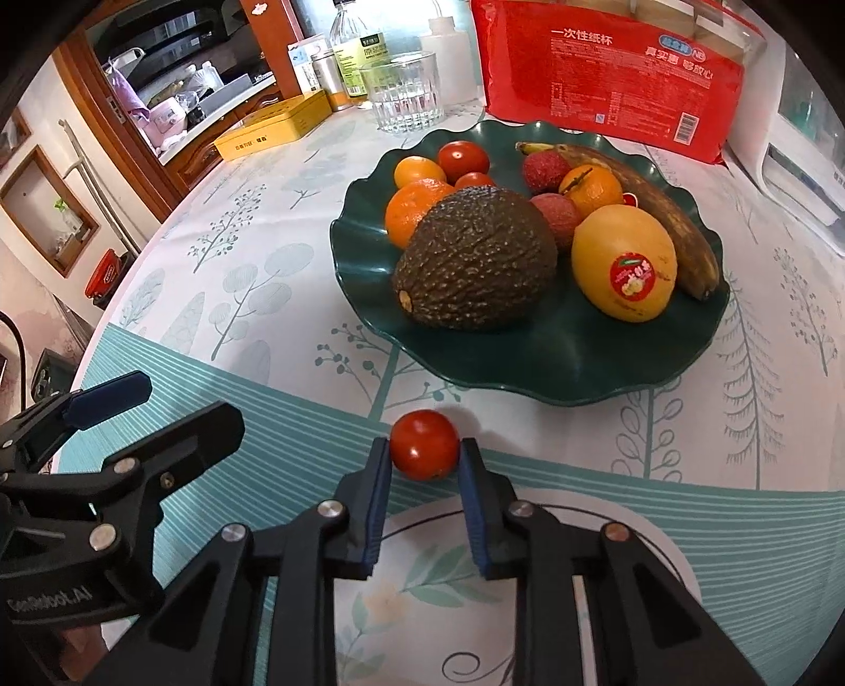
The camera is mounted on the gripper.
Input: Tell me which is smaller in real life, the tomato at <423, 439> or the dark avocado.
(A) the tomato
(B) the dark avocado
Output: A
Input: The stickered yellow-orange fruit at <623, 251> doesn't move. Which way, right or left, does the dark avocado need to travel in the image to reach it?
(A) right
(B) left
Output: A
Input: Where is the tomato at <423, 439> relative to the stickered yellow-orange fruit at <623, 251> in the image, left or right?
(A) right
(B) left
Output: B
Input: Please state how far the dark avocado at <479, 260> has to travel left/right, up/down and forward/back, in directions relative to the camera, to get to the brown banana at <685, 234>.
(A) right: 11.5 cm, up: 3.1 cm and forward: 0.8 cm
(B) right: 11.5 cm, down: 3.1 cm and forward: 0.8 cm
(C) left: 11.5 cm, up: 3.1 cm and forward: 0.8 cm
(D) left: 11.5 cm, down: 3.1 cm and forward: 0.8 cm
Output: A
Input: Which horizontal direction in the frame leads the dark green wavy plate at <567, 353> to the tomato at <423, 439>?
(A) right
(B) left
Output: B
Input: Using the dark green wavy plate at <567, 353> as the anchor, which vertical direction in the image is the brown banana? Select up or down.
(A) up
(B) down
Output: A
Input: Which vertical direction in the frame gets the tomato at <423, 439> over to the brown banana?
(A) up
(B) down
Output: A
